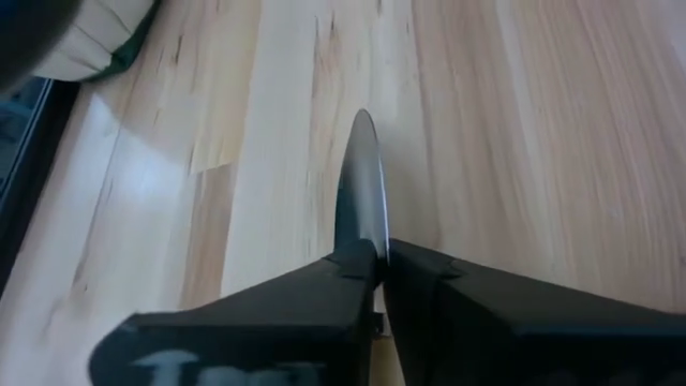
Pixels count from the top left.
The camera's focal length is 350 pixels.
Prompt: Is the point at (568, 25) or the point at (218, 296) the nearer one?
Response: The point at (568, 25)

Prompt: Give me the depth of the point at (137, 206).
Response: Approx. 20.4 cm

Prompt: Camera-wise, the point at (256, 269) or the point at (436, 177), which is closer?
Response: The point at (436, 177)

